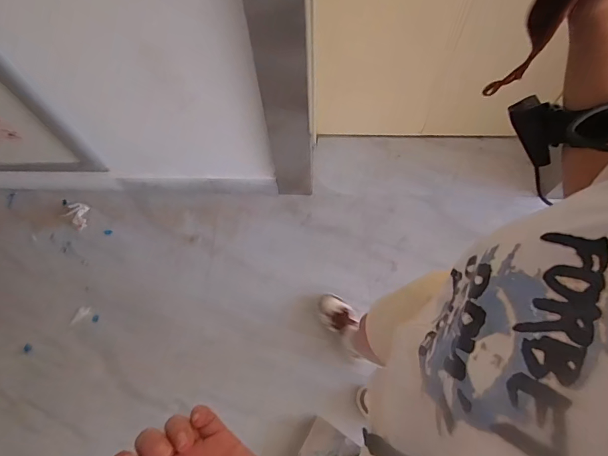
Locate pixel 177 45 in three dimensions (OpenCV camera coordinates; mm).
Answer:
(-335, -483, 1035)

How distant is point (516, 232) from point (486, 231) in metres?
1.32

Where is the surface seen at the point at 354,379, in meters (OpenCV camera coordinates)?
(0.170, 0.514, 1.328)

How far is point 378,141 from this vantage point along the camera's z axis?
170.0 centimetres

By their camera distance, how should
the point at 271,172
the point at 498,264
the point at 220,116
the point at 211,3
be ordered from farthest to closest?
the point at 271,172 > the point at 220,116 > the point at 211,3 > the point at 498,264

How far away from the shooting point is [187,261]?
143.1 centimetres

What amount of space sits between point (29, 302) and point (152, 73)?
3.288 ft

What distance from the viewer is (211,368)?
1.27 meters

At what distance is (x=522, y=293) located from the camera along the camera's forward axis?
0.24m

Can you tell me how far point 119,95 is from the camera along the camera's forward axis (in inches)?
45.64

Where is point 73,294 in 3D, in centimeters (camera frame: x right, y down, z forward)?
(-85.4, 24.7, 145.0)

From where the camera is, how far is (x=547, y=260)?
0.777ft

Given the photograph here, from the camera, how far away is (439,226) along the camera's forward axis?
152.1 centimetres

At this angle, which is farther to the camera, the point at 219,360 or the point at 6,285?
the point at 6,285

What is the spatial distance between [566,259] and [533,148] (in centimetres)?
23.2

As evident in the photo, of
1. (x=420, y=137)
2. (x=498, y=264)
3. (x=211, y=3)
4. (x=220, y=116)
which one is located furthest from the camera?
(x=420, y=137)

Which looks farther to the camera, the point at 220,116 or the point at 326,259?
the point at 326,259

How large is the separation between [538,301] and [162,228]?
1430 millimetres

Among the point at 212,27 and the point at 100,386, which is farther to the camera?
the point at 100,386

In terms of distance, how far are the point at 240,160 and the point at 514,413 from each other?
4.287 feet

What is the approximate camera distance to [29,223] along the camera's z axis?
158.0 centimetres

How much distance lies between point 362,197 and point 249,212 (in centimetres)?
47.3

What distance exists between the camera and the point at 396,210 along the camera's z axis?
61.61 inches
